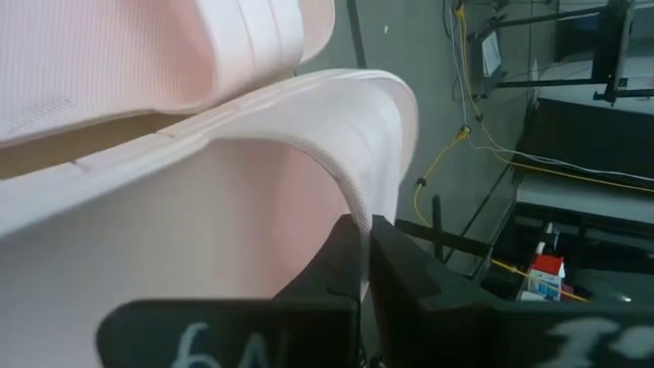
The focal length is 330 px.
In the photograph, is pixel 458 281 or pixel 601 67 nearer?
pixel 458 281

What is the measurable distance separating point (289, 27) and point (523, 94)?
470.1 cm

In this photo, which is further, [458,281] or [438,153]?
[438,153]

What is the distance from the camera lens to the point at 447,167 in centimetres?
281.1

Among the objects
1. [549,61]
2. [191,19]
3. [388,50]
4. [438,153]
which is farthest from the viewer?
[549,61]

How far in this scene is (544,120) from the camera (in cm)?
404.0

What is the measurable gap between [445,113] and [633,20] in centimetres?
131.3

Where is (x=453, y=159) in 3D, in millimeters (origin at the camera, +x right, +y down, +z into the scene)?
(1093, -196, 2875)

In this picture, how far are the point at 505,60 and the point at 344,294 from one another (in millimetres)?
3706

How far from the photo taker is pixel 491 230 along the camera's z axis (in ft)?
13.377

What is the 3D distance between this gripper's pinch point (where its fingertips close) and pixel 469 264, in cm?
342.4

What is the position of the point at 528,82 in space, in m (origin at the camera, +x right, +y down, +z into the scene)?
(1.777, -0.884, 2.899)

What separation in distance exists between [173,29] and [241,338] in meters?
0.145

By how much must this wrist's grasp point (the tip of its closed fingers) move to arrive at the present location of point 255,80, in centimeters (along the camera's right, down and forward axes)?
(-4.3, -6.5, 4.2)

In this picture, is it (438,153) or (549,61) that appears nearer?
(438,153)

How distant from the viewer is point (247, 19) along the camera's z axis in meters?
0.141

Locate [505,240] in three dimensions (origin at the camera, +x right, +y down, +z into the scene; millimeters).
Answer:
(2358, 770, 4367)

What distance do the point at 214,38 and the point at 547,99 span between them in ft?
16.422

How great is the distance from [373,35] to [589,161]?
10.498ft

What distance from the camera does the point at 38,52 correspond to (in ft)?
0.382

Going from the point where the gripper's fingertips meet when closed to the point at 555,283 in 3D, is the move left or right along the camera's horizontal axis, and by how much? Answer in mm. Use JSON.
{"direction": "right", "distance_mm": 1380}

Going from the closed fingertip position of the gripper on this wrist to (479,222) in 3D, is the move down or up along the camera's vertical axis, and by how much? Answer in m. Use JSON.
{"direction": "down", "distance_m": 0.424}

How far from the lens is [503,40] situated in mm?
3003

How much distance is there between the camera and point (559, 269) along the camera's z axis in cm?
204.6

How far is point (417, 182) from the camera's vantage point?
2475mm

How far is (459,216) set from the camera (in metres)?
3.222

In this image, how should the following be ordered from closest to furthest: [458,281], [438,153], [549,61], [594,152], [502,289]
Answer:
[458,281]
[502,289]
[438,153]
[594,152]
[549,61]
